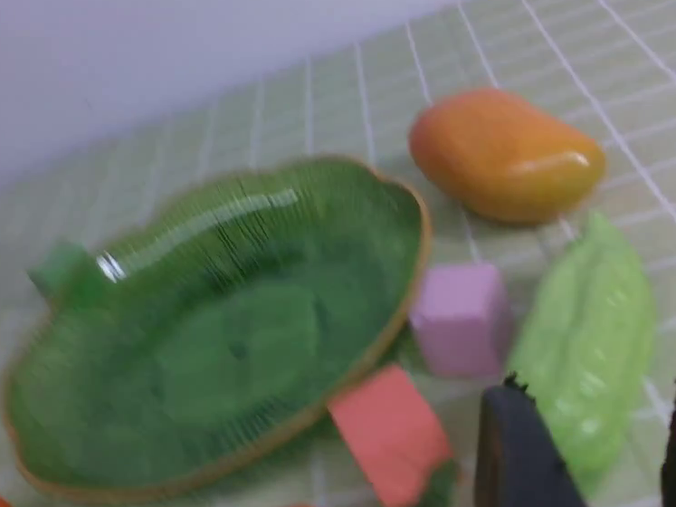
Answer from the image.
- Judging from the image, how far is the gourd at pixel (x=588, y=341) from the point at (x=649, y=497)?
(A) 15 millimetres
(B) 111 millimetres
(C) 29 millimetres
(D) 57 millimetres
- D
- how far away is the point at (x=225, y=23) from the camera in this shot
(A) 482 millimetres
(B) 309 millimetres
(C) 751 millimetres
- C
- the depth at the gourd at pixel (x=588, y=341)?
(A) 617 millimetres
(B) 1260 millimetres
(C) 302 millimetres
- C
